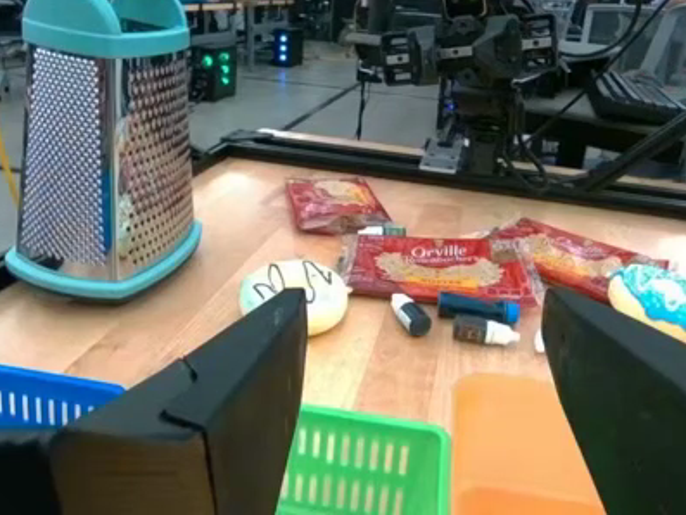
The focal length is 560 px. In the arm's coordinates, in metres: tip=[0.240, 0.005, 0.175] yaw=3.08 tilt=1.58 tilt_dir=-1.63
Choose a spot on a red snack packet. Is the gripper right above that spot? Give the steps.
Red snack packet: at (439, 263)
Spot straight below the gripper: below the image
Error right in the image ≈ 0.062 m
Error up in the image ≈ 0.374 m
Image right, in the arm's axes = (cos(yaw), sin(yaw)) = (cos(3.08), sin(3.08)) = (-0.998, 0.062)
Image up, in the arm's axes = (-sin(yaw), cos(yaw)) = (-0.062, -0.998)
Move = error right × image right + error up × image up = 0.062 × (-0.998, 0.062) + 0.374 × (-0.062, -0.998) = (-0.085, -0.369) m
New position = tip + move = (0.240, 0.005) + (-0.085, -0.369) = (0.155, -0.364) m
Distance to move = √((-0.085)² + (-0.369)²) = 0.379 m
Lined up (within 0.02 m)? 0.379 ≥ 0.02, so no
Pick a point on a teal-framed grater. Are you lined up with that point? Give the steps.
Teal-framed grater: at (104, 118)
Spot straight below the gripper: below the image
Error right in the image ≈ -0.195 m
Error up in the image ≈ 0.284 m
Image right, in the arm's axes = (cos(yaw), sin(yaw)) = (cos(3.08), sin(3.08)) = (-0.998, 0.062)
Image up, in the arm's axes = (-sin(yaw), cos(yaw)) = (-0.062, -0.998)
Move = error right × image right + error up × image up = -0.195 × (-0.998, 0.062) + 0.284 × (-0.062, -0.998) = (0.177, -0.296) m
New position = tip + move = (0.240, 0.005) + (0.177, -0.296) = (0.417, -0.291) m
Distance to move = √(0.177² + (-0.296)²) = 0.345 m
Lined up (within 0.02 m)? 0.345 ≥ 0.02, so no
